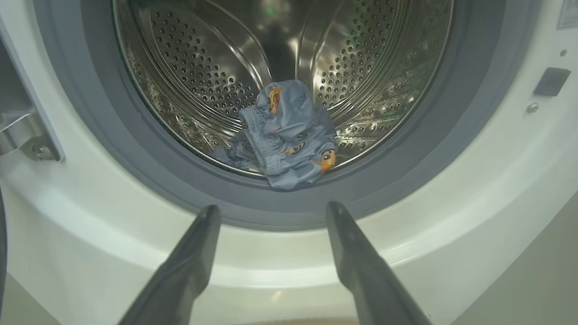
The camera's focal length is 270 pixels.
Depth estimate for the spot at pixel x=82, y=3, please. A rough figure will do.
Roughly 14 centimetres

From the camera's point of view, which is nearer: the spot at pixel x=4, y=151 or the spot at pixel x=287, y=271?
The spot at pixel x=4, y=151

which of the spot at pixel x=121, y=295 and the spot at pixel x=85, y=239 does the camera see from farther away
The spot at pixel x=121, y=295

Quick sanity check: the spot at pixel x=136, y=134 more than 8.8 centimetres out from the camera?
Yep

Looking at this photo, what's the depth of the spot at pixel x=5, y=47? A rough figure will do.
Roughly 14 centimetres

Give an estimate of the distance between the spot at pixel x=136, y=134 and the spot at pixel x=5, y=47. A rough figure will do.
Roughly 9 centimetres

